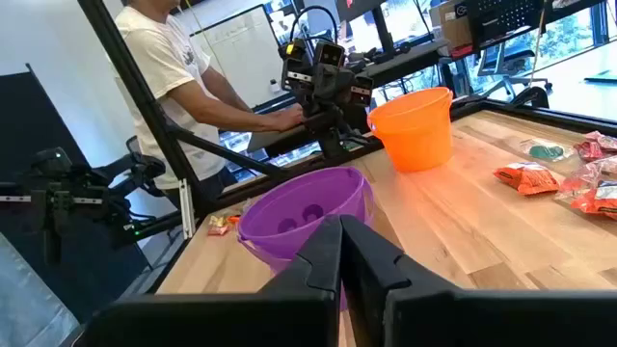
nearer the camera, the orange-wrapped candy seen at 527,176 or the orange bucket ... The orange-wrapped candy
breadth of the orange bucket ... 4.6 inches
